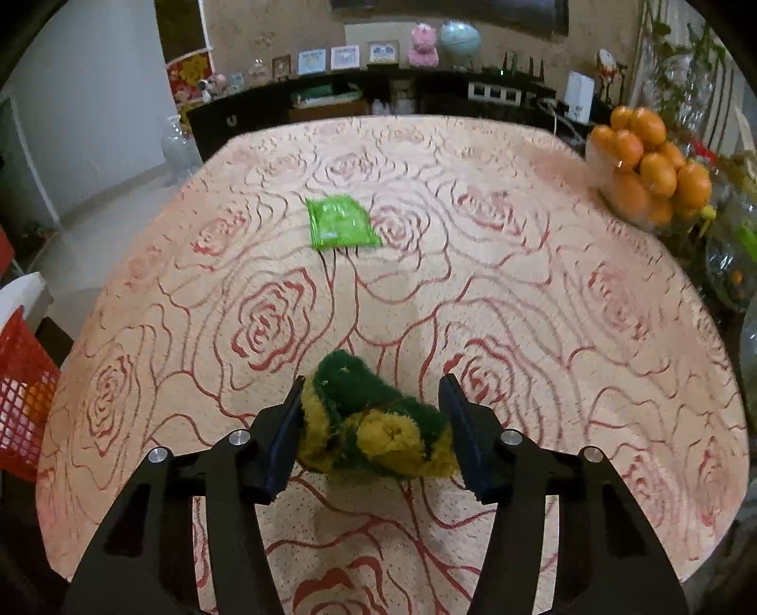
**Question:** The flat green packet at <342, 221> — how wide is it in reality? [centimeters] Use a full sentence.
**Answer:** To fit around the flat green packet at <342, 221>, the fingers should spread 4.6 centimeters.

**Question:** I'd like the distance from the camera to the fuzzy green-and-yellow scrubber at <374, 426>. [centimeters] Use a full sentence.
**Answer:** Looking through the camera, the fuzzy green-and-yellow scrubber at <374, 426> is about 8.5 centimeters away.

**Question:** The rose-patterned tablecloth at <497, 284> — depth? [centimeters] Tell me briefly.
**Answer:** The depth of the rose-patterned tablecloth at <497, 284> is 18.7 centimeters.

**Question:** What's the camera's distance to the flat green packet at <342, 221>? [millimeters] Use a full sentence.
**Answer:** Measured from the camera, the flat green packet at <342, 221> is 211 millimeters away.

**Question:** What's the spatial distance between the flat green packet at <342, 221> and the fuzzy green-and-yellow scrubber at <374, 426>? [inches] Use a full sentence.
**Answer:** distance from the flat green packet at <342, 221> to the fuzzy green-and-yellow scrubber at <374, 426> is roughly 6.5 inches

